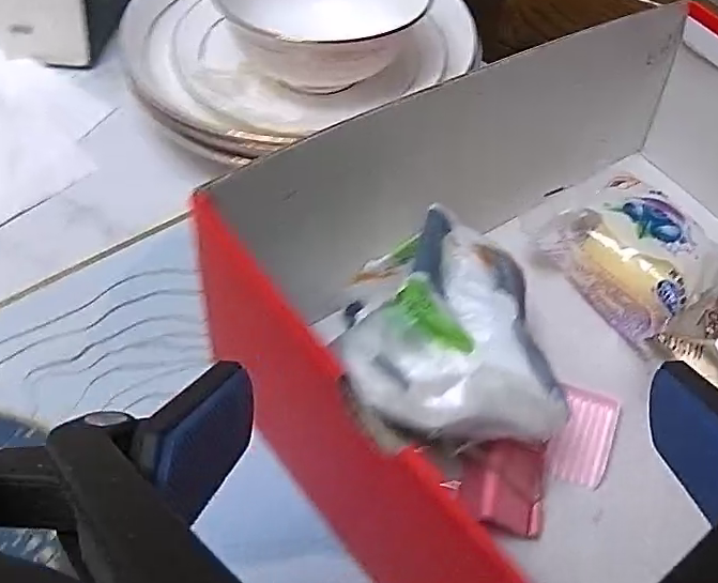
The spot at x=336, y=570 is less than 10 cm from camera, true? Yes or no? no
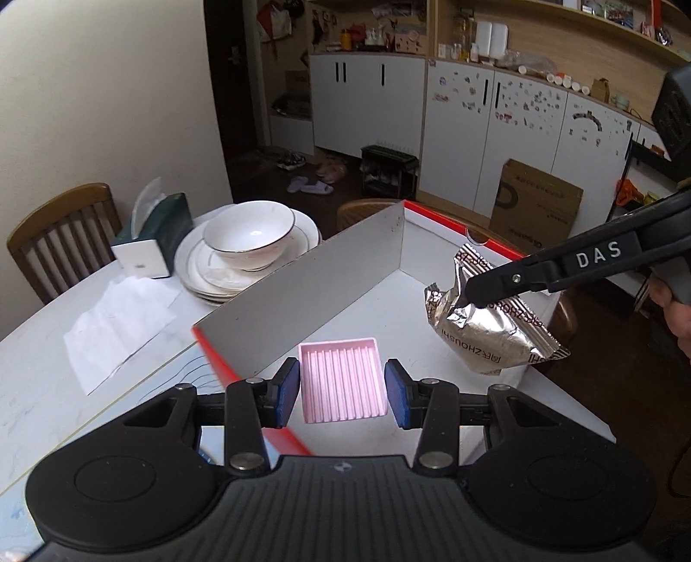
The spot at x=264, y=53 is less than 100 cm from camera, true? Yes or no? no
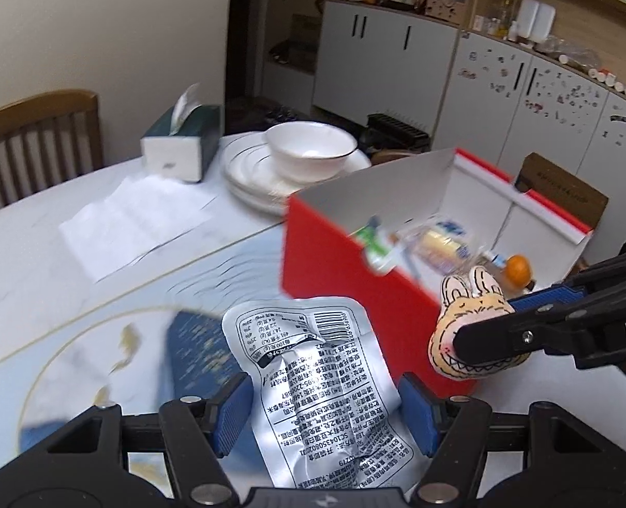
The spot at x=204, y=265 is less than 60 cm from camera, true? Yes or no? yes
